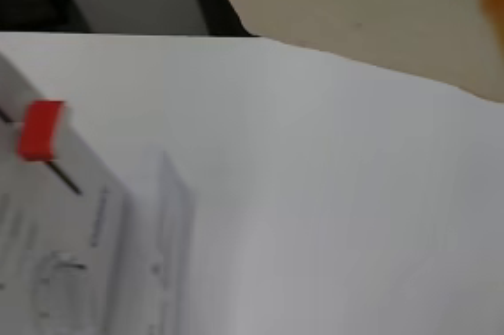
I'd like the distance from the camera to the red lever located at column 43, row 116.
Close to 30.6 centimeters.
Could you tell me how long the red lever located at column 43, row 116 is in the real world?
3.5 centimeters.
